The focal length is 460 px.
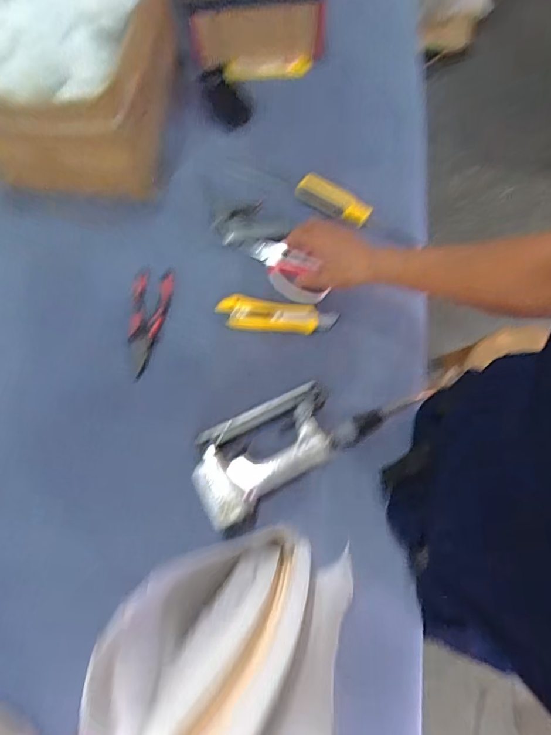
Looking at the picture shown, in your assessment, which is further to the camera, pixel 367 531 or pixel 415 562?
pixel 367 531

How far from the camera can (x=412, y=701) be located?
578 mm

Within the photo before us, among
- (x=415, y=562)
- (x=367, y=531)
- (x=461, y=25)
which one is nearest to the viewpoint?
(x=415, y=562)

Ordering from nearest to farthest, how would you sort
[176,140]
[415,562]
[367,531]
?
1. [415,562]
2. [367,531]
3. [176,140]

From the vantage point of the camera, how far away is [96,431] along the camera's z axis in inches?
25.81

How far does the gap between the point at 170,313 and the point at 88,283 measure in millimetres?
176

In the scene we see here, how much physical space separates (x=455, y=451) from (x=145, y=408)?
0.43 m

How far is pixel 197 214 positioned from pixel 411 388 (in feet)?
1.42

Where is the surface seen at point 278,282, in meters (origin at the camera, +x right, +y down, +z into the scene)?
(0.004, -0.123, 0.671)

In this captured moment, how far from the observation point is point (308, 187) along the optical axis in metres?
0.69

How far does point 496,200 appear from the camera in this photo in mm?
1532

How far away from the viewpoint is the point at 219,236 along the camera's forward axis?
2.241ft

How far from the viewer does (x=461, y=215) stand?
1.50 metres

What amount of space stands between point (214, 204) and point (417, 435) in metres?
0.47

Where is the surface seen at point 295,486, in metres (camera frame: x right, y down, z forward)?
(0.026, 0.153, 0.598)

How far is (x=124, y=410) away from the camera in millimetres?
665

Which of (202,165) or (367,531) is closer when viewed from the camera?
(367,531)

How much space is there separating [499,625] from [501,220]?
1.49m

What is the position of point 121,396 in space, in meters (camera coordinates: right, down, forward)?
(-0.220, 0.042, 0.664)

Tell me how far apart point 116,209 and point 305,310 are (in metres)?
0.34

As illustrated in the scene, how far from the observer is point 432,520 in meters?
0.47

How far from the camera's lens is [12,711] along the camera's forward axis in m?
0.53

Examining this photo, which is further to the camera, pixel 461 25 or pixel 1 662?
pixel 461 25
